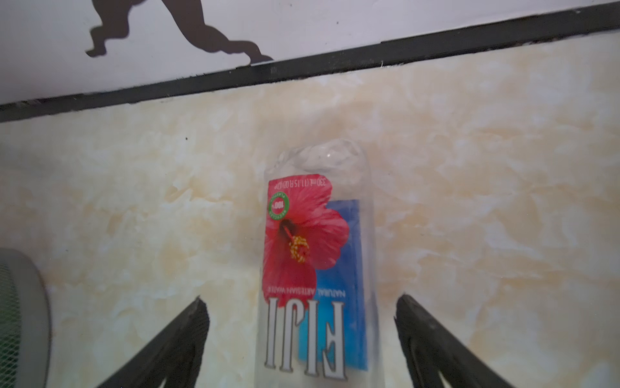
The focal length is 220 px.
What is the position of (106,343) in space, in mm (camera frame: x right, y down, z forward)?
(-146, 113, 164)

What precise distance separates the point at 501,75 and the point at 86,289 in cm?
35.2

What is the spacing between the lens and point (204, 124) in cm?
19.8

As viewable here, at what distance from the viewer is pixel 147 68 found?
0.791 feet

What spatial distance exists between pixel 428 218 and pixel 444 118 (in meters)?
0.067

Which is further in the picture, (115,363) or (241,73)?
(241,73)

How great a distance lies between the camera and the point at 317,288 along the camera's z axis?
9.0cm

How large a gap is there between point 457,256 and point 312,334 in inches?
3.81

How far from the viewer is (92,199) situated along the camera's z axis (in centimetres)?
20.7

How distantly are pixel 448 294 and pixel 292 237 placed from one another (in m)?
0.098

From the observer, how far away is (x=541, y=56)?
0.477ft

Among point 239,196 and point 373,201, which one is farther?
point 239,196

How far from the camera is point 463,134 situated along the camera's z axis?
14.4 centimetres

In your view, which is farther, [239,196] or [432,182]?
[239,196]

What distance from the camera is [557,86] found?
0.138 m

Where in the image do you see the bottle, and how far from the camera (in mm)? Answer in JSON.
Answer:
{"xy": [319, 255], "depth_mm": 93}

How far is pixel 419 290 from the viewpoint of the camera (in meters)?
0.126

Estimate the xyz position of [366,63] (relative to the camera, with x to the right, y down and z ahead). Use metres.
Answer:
(0.056, -0.097, 0.186)

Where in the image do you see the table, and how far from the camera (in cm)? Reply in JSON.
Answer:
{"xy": [470, 201], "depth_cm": 13.2}
